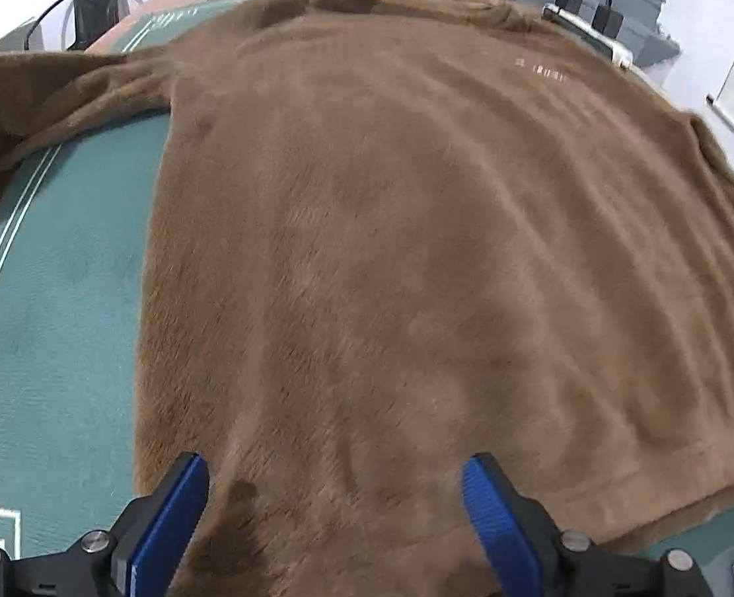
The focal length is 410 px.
**Give me the depth of the surface at x=577, y=448. A rough figure will do.**
The surface at x=577, y=448 sits about 142 mm away.

**How much further from the lens than the surface at x=193, y=328 is the surface at x=591, y=264? A rough figure will do.**
By about 50 mm.

**At what distance from the camera does the surface at x=606, y=350 appear? A rough figure will do.**
That's 173 mm.

**Give me the direct distance from the surface at x=213, y=215 to the surface at x=606, y=350. A rough figure will do.**
Just about 207 mm.

